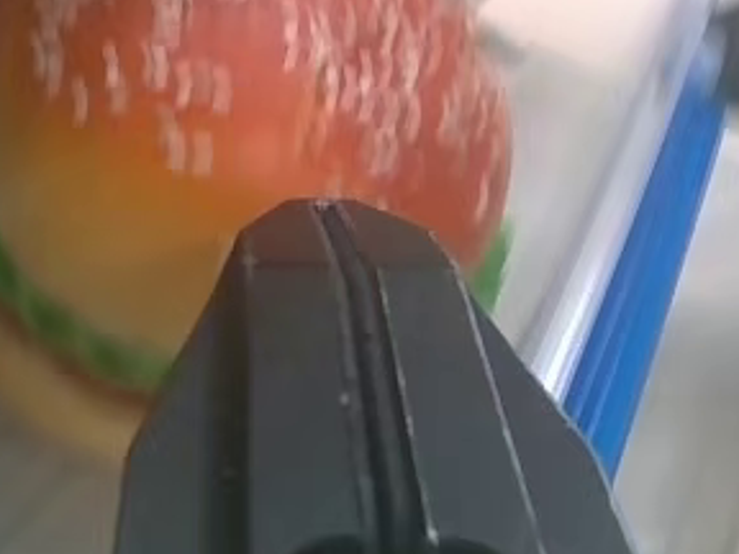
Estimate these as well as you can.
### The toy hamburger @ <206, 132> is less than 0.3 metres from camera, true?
Yes.

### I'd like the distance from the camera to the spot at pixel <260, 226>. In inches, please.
3.2 inches.

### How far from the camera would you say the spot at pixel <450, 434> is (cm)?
6.5 centimetres.

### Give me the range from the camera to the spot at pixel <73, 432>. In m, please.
0.160 metres.

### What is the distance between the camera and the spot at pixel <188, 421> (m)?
0.067 metres.

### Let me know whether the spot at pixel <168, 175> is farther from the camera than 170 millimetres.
No.

